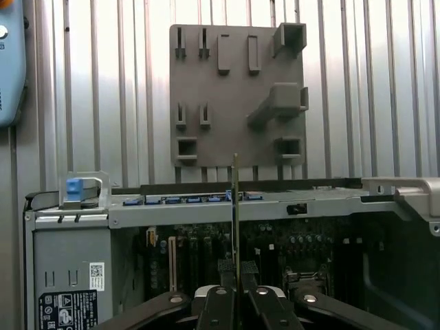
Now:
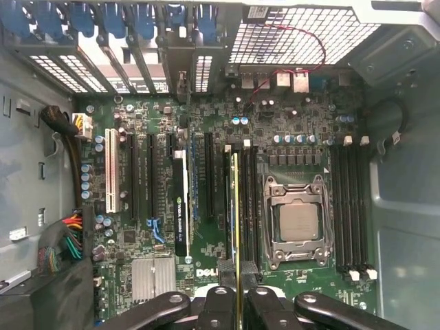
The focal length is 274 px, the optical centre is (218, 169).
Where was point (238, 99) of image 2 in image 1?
hidden
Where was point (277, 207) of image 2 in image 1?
[292, 290]
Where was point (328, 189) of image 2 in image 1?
[330, 274]
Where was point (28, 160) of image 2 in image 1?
[130, 284]
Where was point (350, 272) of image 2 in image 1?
out of view
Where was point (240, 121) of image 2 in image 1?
[266, 228]
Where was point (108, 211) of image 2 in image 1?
hidden
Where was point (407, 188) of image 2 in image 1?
[388, 284]
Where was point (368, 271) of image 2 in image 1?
out of view
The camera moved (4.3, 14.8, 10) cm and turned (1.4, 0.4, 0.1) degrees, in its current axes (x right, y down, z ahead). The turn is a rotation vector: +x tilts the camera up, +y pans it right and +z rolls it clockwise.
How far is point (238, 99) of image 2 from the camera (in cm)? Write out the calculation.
Match in image 1: hidden, so can't triangulate
Estimated depth: about 29.5 cm
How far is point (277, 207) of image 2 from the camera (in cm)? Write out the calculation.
Match in image 1: (292, 290)
Lens distortion: small
Corrected for the turn = (292, 290) rotated by (-1.4, -0.4, -0.1) degrees = (291, 298)
Shift in y = 298 - 207 = 91 px
Pixels from centre = 298 - 169 = 129 px
Depth = (focal length * move down - pixels from centre * move ahead) / shift = (274 * 14.8 - 129 * 10) / 91 = (4055.2 - 1290) / 91 = 2765.2 / 91 = 30.4 cm
